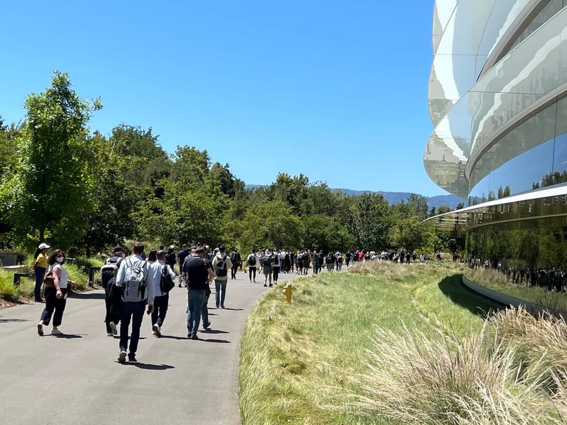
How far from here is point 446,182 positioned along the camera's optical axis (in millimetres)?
45317

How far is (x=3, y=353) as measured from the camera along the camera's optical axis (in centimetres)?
1143

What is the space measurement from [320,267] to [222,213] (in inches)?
590

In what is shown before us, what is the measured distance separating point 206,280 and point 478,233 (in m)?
18.4

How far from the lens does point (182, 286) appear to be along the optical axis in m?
32.7

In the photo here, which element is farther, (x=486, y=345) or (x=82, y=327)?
(x=82, y=327)

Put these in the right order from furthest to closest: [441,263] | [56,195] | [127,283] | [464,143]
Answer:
[441,263] > [464,143] > [56,195] > [127,283]

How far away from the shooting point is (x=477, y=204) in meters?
28.4

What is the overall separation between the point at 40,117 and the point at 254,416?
21342 mm

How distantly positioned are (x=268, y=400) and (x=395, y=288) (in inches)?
1071

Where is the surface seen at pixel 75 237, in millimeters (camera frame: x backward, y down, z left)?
(-28555, 976, 7967)

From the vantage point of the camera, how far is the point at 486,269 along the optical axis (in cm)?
2706

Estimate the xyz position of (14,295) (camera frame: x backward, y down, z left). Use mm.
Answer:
(-20853, 2348, 7574)

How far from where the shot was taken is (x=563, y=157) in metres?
17.3

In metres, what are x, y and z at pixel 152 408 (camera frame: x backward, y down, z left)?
(-8.24, 2.15, 1.45)

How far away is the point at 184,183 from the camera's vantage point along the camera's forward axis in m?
65.5

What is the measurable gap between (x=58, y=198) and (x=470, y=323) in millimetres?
16241

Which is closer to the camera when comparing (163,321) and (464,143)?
(163,321)

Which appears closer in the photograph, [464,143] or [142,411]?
[142,411]

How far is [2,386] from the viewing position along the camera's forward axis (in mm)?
8848

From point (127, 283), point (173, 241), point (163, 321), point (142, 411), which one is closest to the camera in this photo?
point (142, 411)

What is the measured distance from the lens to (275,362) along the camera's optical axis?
1072 cm

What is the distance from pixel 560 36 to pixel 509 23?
683 centimetres
